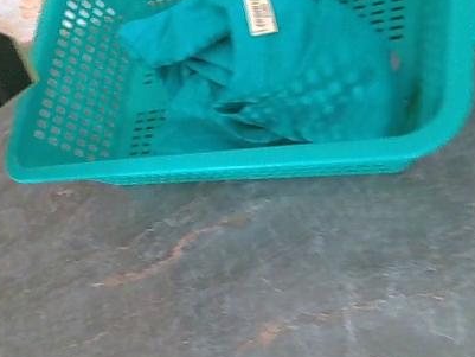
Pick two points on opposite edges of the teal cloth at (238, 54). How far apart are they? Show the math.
Real size ≈ 18.5 cm
Edge pixels: (141, 62), (386, 42)
Size in the image = √((386 - 141)² + (62 - 42)²) = 246 px
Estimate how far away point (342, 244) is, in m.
0.342
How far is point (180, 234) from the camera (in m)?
0.415
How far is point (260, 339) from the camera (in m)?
0.353
